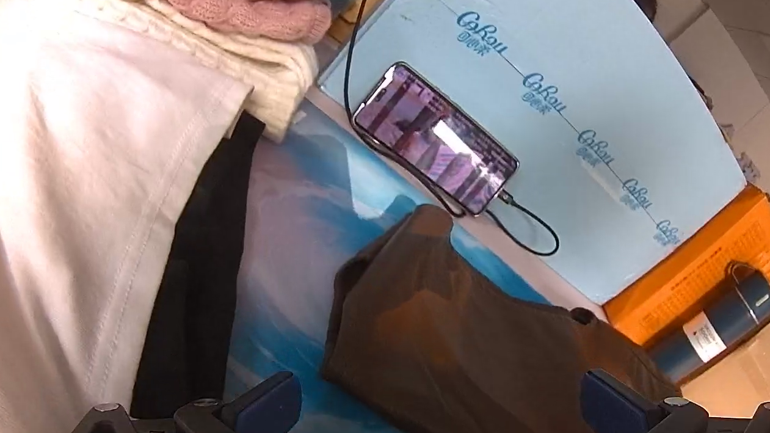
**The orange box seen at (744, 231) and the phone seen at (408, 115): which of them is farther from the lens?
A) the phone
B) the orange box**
B)

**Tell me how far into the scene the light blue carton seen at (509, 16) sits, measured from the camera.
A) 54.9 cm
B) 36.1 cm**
B)

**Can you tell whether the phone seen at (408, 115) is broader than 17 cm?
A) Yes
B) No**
B)

